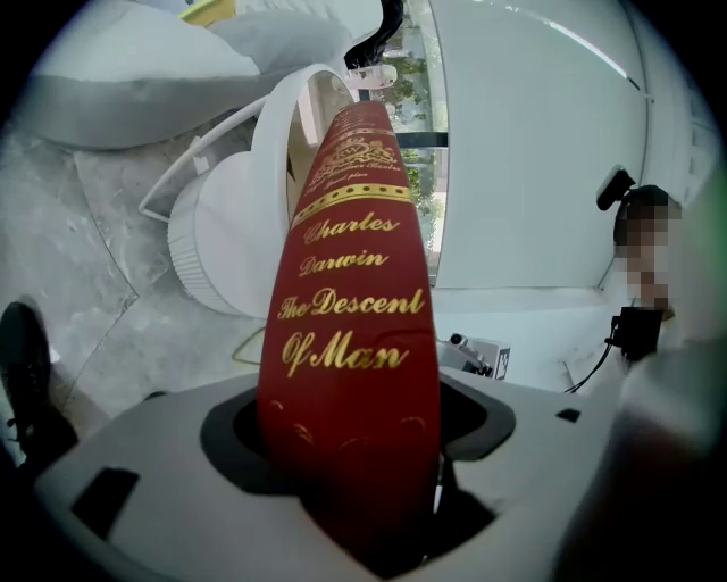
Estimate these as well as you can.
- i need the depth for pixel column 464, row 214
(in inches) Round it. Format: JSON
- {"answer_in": 31}
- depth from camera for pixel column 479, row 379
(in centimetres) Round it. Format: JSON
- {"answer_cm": 8}
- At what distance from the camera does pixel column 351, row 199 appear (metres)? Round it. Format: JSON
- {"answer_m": 0.09}
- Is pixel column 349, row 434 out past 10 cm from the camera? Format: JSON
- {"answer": false}
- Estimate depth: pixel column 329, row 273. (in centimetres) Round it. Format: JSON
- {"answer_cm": 8}
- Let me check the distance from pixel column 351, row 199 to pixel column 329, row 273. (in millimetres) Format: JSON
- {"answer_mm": 45}
